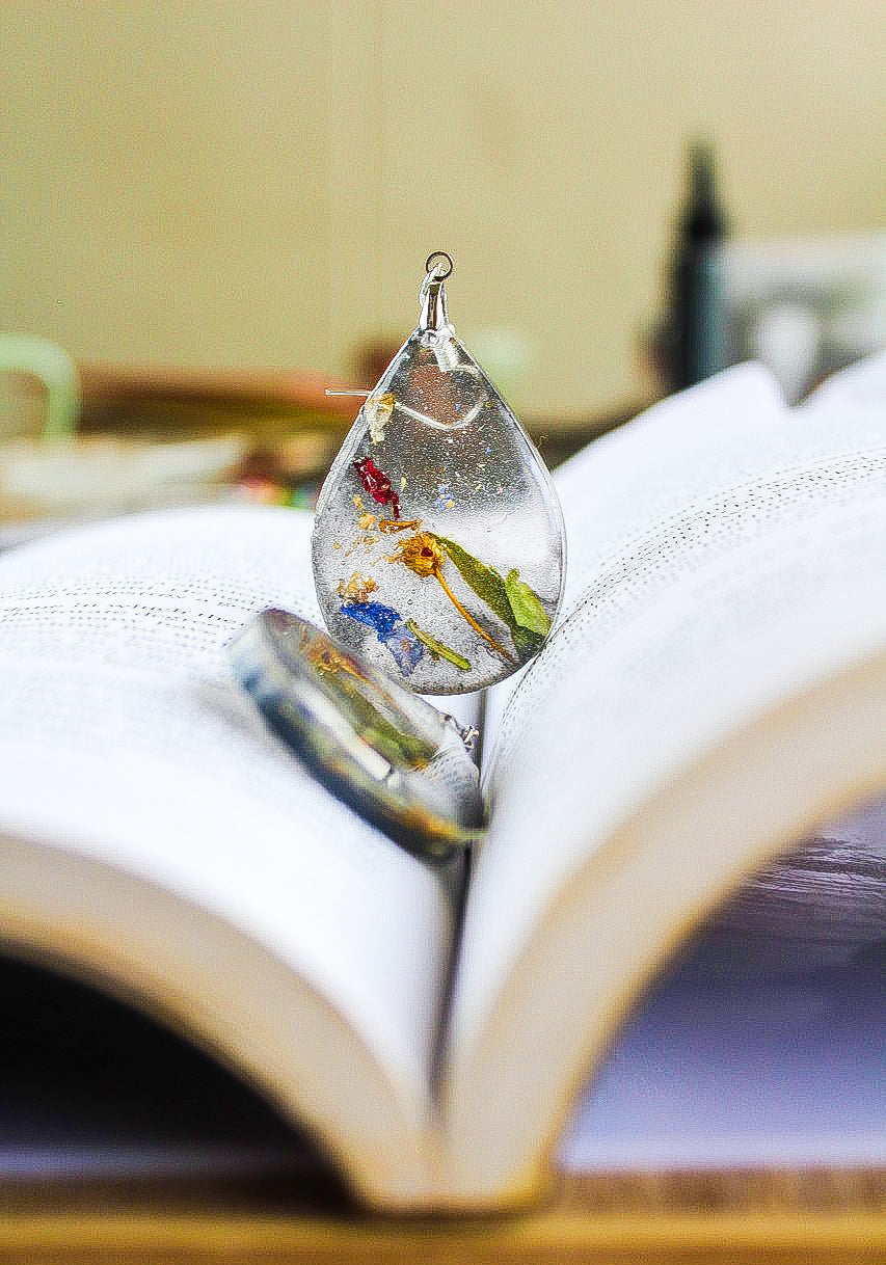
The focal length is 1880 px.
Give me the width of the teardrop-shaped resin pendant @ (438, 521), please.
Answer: 2.6 cm.
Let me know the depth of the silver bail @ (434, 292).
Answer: 20.2 cm.
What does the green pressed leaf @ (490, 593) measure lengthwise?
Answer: 1.7 cm.
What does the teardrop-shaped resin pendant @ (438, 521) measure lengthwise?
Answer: 4.8 cm.
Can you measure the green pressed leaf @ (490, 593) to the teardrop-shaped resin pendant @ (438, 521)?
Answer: 1.0 cm.
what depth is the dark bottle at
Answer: 74.9 cm.
